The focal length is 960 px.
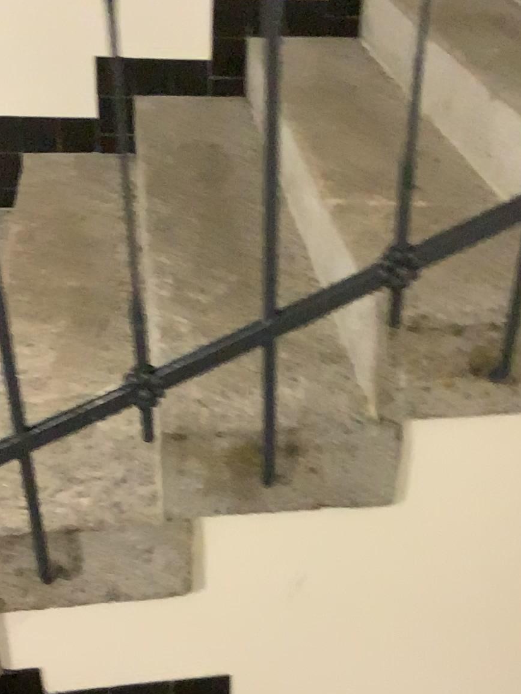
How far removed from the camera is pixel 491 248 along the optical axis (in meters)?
1.29

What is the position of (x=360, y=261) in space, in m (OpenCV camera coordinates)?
(0.16, -0.14, 1.54)

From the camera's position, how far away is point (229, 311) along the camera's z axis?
155 centimetres

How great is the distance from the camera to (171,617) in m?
1.48

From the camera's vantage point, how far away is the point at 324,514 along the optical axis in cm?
141

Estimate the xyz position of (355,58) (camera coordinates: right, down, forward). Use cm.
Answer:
(23, -70, 234)

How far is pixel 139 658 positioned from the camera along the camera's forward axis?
1.52m

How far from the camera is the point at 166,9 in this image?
249 cm

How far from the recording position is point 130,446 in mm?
1473

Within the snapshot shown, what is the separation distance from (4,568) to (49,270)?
829mm

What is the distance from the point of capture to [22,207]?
231 cm

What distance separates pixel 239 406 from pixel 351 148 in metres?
0.72

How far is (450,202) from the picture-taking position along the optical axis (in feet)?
5.24

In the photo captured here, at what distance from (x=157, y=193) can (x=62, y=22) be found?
27.9 inches

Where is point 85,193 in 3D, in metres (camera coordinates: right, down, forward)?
(-0.43, -0.38, 2.39)
